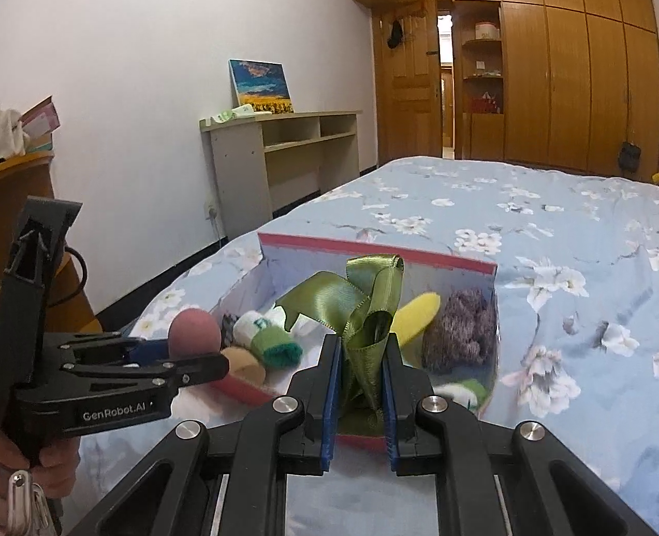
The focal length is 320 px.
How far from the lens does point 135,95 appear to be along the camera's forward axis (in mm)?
1104

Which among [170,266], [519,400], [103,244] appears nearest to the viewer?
[519,400]

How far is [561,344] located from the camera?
0.250 m

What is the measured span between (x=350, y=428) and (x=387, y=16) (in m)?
3.824

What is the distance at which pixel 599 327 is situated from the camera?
0.826ft

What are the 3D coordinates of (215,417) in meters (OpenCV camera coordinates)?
(-0.108, 0.138, 0.261)

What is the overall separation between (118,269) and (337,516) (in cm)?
146.5

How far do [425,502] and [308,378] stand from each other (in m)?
0.168

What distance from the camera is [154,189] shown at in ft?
4.396

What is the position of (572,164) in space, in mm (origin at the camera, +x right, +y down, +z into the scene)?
(2122, -917, 2108)

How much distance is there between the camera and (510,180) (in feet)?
3.038

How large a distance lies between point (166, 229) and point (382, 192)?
114.9 centimetres

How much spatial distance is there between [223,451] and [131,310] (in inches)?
61.89

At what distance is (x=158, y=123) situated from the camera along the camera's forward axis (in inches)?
49.48

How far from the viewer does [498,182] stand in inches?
35.02

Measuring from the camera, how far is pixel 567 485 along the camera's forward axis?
0.140 feet

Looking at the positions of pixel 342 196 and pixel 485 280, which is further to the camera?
pixel 342 196

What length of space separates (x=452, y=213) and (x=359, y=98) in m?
2.808

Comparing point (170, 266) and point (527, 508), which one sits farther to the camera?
point (170, 266)

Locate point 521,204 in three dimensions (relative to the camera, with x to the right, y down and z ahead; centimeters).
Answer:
(47.2, -15.8, 67.8)

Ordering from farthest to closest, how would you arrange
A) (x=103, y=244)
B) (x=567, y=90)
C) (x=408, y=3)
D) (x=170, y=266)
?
(x=408, y=3) > (x=567, y=90) > (x=170, y=266) > (x=103, y=244)

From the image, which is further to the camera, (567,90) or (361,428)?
(567,90)

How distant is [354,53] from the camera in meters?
2.684
